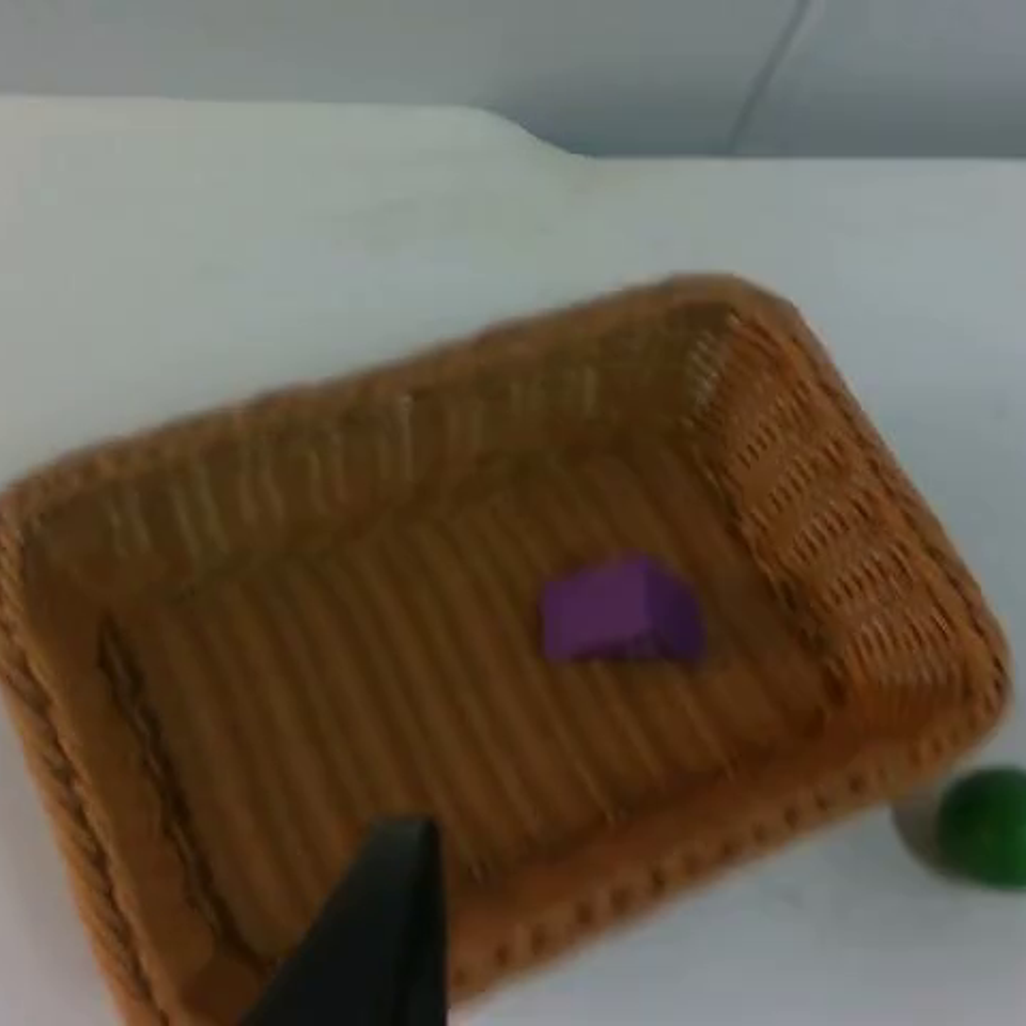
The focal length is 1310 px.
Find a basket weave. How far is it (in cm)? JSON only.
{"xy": [261, 631], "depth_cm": 46.6}
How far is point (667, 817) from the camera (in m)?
0.437
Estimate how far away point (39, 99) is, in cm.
57.6
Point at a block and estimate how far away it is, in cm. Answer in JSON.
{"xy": [612, 610], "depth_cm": 46.4}
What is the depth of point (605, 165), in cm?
61.8
